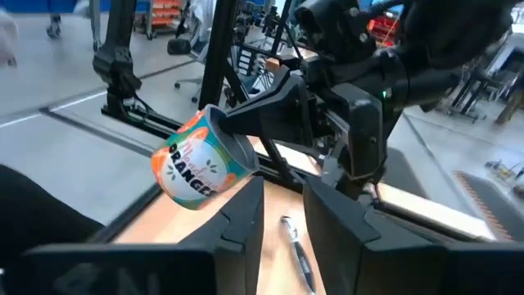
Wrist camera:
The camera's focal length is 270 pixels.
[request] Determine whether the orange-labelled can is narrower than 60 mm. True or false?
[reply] False.
